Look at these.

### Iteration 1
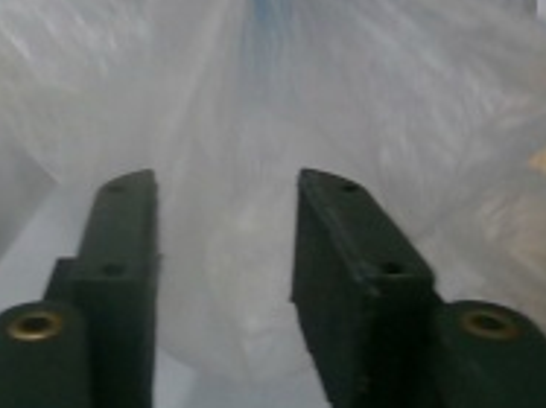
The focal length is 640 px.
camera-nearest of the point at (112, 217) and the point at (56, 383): point at (56, 383)
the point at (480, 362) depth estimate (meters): 0.068

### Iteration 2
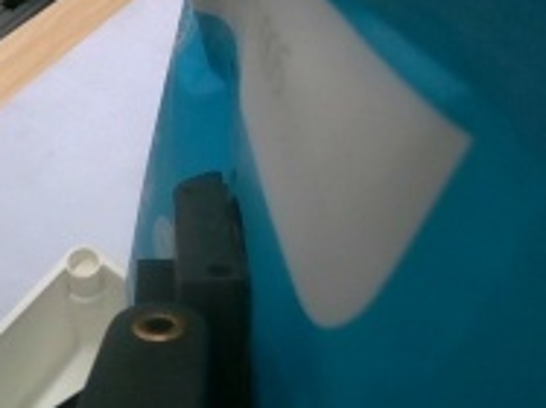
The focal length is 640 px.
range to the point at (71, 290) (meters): 0.320
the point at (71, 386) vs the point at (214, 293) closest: point at (214, 293)

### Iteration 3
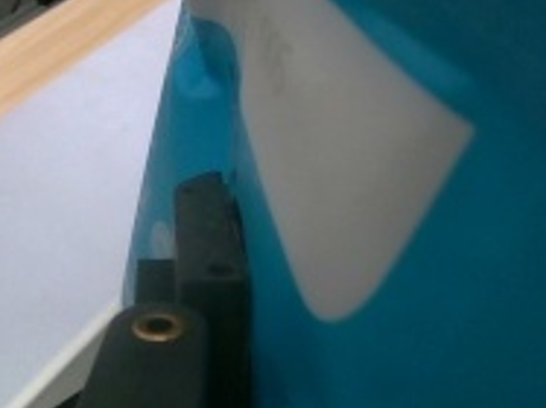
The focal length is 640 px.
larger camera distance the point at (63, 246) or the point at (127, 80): point at (127, 80)
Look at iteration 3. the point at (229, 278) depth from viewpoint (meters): 0.084
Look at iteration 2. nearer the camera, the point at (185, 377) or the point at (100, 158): point at (185, 377)
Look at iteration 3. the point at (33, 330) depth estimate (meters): 0.293
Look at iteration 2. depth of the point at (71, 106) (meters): 0.470
